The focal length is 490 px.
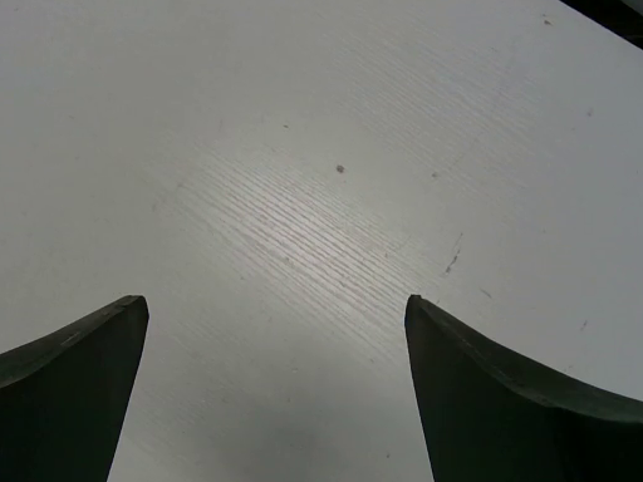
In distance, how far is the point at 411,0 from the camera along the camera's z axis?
1.349 ft

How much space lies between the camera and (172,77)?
1.314 feet

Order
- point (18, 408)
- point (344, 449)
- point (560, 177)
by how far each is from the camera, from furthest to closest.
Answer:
1. point (560, 177)
2. point (344, 449)
3. point (18, 408)

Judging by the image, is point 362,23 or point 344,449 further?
point 362,23

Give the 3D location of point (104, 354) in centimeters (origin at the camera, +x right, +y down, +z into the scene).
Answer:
(-5.3, 2.8, 11.6)

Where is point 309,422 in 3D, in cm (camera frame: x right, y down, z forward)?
(-0.9, 13.4, 35.7)

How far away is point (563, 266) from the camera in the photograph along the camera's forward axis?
0.38m

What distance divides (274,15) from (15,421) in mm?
396

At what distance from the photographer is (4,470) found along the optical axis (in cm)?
7.5

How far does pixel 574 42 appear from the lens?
406 mm

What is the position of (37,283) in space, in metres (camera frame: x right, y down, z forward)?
(-0.224, 0.033, 0.374)

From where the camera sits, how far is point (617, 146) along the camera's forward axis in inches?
15.45

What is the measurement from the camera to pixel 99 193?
385 millimetres

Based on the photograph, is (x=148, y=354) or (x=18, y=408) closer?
(x=18, y=408)

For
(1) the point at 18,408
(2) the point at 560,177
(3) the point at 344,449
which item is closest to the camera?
(1) the point at 18,408

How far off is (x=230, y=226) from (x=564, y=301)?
10.16 inches

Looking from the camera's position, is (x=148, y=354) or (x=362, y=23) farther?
(x=362, y=23)

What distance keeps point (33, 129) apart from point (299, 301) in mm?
262

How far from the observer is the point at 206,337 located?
367 mm

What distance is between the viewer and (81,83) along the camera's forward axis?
400mm

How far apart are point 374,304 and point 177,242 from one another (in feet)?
0.52

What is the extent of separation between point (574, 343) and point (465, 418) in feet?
1.02

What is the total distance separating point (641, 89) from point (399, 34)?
194mm
